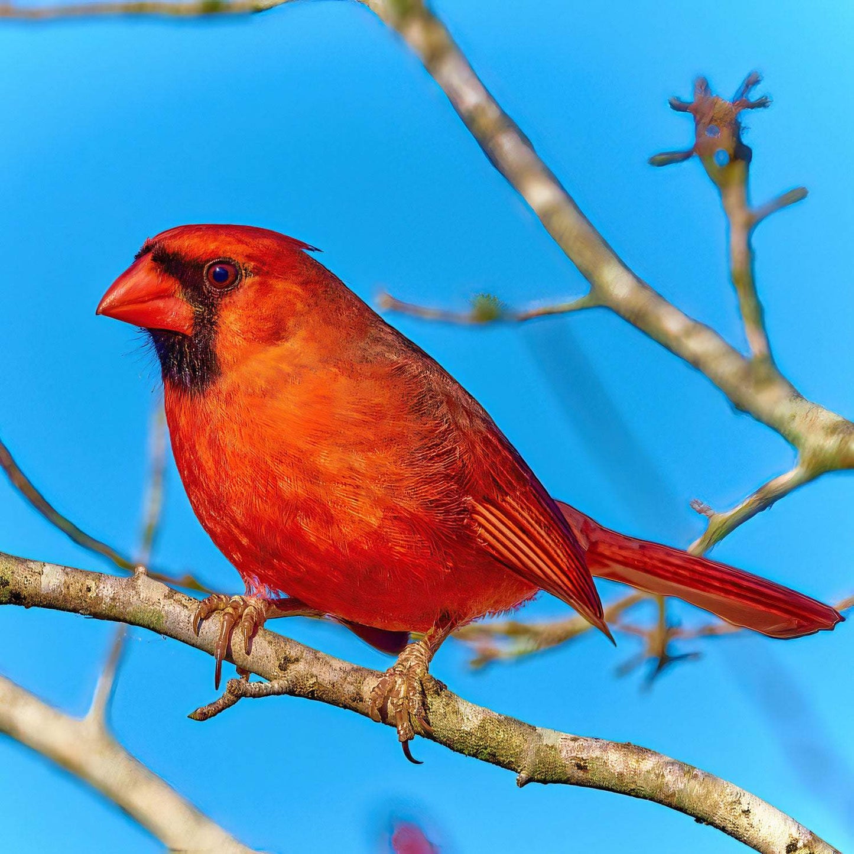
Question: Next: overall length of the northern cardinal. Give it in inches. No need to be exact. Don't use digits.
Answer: eight inches

